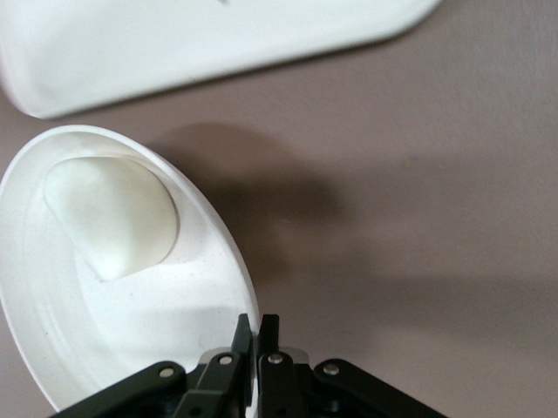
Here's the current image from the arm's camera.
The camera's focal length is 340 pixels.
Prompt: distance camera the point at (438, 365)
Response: Looking through the camera, the point at (438, 365) is about 17.3 centimeters away.

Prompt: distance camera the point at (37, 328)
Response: Looking through the camera, the point at (37, 328) is about 21.5 centimeters away.

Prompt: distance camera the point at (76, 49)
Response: Looking through the camera, the point at (76, 49) is about 22.4 centimeters away.

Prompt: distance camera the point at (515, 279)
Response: Looking through the camera, the point at (515, 279) is about 14.8 centimeters away.

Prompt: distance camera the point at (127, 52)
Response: Looking through the camera, the point at (127, 52) is about 20.5 centimeters away.

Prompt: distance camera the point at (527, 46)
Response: Looking through the camera, the point at (527, 46) is about 12.7 centimeters away.

